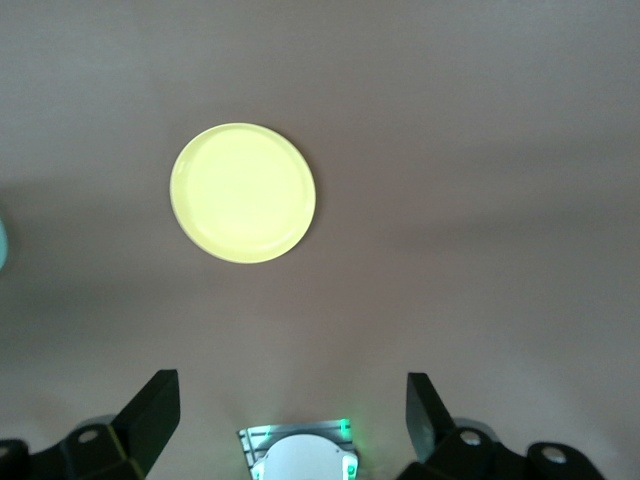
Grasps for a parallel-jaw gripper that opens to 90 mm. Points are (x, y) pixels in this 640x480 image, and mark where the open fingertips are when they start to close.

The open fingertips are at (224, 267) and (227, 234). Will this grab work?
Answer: Yes

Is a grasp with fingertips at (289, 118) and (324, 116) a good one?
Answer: No

